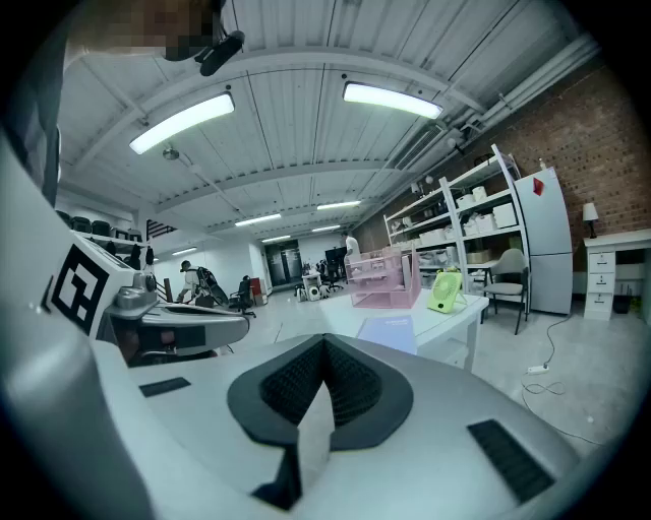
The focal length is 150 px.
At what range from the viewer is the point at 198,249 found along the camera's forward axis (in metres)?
4.96

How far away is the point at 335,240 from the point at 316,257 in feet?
3.28

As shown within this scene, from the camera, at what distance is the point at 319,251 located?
5929 millimetres

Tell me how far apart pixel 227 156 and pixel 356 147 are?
212.4 centimetres

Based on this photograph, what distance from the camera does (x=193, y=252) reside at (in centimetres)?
489.3

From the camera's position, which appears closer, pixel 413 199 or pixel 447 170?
pixel 447 170

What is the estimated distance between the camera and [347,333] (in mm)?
529

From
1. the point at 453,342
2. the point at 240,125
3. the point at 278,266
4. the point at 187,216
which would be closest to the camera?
the point at 453,342

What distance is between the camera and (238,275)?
5.25 m

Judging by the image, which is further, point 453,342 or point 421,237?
point 421,237

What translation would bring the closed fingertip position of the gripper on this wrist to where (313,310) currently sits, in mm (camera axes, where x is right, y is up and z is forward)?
(-219, -1179, 3488)

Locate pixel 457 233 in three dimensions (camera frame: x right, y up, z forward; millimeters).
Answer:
(2023, 397, 1871)

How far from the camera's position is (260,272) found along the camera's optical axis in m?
5.86

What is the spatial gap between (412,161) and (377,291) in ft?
9.66

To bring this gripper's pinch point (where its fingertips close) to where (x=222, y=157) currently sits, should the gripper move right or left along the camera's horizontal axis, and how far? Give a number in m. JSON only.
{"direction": "left", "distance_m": 1.514}

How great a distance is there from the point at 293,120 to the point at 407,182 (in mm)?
3145

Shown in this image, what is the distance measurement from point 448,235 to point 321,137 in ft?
8.34

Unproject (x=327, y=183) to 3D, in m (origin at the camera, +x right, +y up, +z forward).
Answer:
(0.091, 1.811, 3.428)

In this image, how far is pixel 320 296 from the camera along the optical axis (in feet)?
14.88

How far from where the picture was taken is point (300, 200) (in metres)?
4.09

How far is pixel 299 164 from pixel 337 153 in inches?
27.60

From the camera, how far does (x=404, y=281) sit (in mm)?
766

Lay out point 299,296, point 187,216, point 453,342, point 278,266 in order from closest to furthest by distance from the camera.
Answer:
1. point 453,342
2. point 187,216
3. point 299,296
4. point 278,266

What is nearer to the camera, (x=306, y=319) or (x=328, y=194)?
(x=306, y=319)

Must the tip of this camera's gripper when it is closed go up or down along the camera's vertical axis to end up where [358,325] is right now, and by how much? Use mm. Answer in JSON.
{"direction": "down", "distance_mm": 215}

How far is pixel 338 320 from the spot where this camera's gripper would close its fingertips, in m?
0.63

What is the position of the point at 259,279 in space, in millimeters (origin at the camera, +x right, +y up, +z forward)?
(-2378, -772, 5509)
